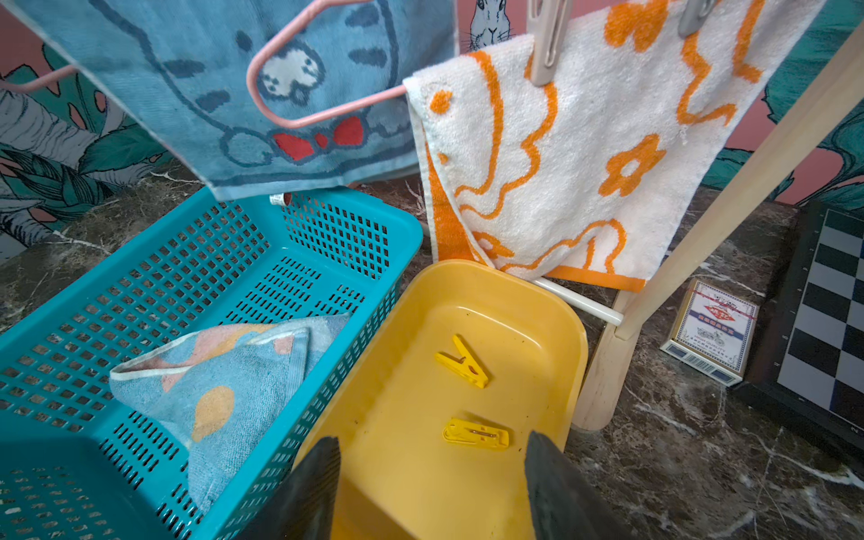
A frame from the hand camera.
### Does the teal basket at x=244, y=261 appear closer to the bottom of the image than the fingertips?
No.

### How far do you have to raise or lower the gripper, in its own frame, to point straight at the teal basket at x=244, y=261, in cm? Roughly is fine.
Down: 7 cm.

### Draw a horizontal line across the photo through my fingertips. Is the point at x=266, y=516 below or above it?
Below.

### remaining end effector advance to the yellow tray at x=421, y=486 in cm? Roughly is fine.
About 9 cm.

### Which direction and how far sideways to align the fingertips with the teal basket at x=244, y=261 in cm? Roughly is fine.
Left: 23 cm.

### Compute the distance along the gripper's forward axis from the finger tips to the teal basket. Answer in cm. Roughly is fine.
About 28 cm.

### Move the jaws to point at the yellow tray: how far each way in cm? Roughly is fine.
Left: 1 cm; down: 17 cm.

